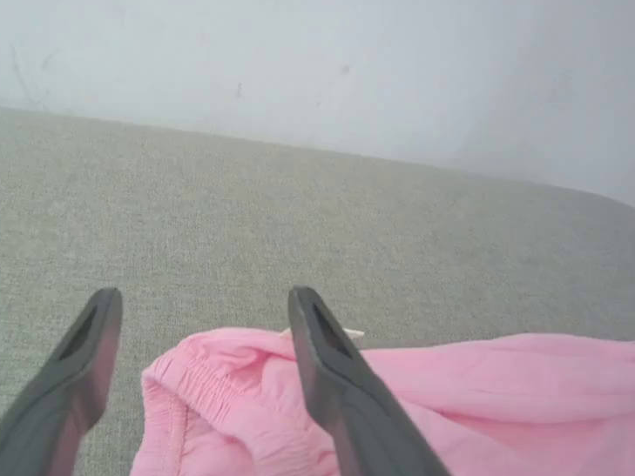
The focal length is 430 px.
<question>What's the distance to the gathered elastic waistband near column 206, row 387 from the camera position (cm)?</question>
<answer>17.1 centimeters</answer>
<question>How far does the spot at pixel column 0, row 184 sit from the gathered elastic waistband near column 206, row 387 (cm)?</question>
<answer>21.4 centimeters</answer>
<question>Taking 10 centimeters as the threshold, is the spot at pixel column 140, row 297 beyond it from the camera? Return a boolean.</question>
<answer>true</answer>
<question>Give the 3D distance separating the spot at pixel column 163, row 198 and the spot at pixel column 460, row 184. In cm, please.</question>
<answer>31.9 centimeters</answer>
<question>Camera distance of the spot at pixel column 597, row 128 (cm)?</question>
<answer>71.9 centimeters</answer>
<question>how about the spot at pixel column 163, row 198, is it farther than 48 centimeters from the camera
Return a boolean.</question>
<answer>false</answer>
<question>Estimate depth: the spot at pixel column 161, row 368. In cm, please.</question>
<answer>17.3 centimeters</answer>
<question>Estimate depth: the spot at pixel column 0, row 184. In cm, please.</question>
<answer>25.6 centimeters</answer>
